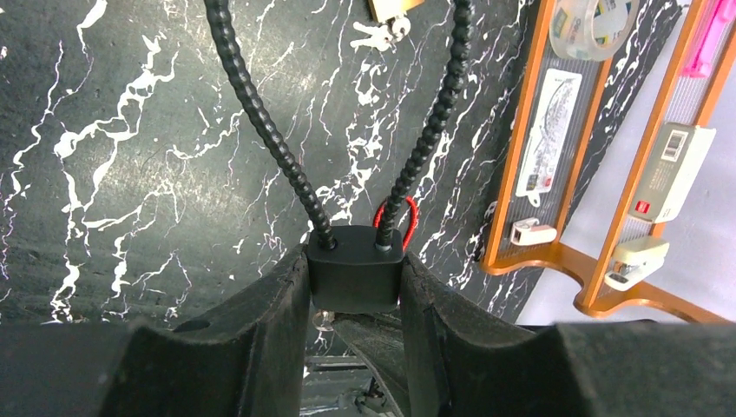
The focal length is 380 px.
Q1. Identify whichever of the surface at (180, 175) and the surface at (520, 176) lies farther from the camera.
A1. surface at (520, 176)

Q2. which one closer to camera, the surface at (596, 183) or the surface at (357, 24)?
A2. surface at (357, 24)

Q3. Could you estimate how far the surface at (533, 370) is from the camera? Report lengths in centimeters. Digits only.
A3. 4.0

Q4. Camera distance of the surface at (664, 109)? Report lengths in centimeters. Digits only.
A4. 39.2

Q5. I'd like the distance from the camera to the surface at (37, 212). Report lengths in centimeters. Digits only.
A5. 27.5

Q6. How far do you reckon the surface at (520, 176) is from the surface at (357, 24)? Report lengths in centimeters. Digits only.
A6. 32.3

